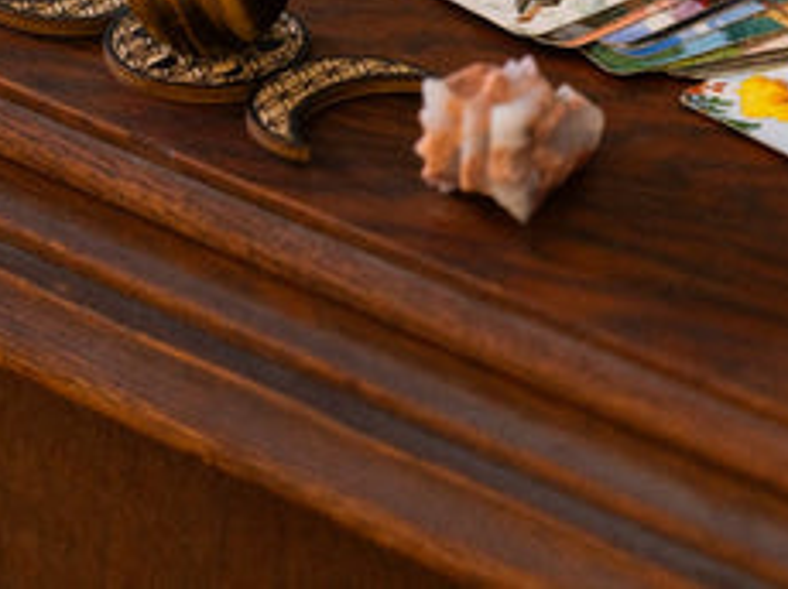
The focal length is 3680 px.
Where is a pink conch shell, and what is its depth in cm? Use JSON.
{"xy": [505, 135], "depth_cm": 84.1}
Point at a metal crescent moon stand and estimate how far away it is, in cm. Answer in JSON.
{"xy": [210, 77], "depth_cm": 89.3}
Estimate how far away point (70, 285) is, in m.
0.864
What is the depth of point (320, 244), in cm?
84.5
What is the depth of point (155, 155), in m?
0.873
